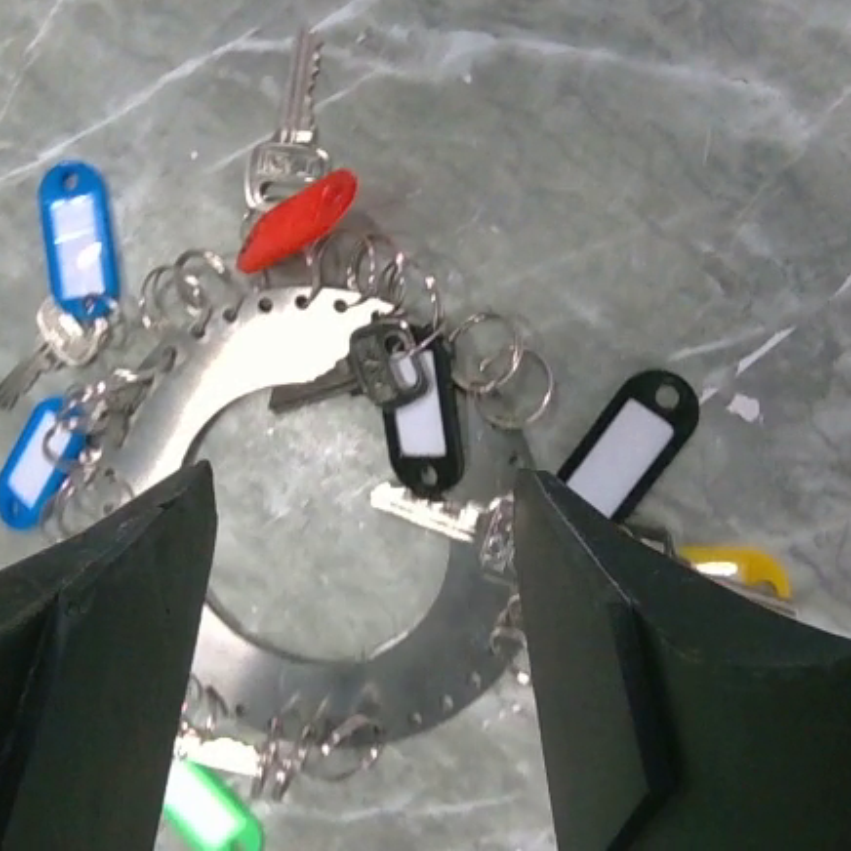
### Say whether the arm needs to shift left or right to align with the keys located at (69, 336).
left

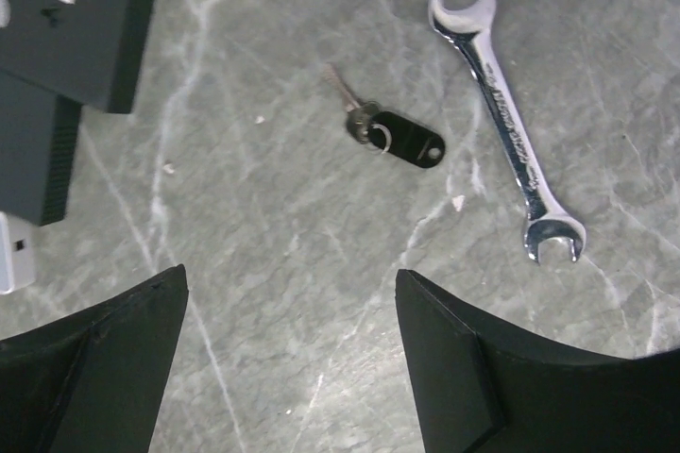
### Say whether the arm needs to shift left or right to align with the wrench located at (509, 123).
right

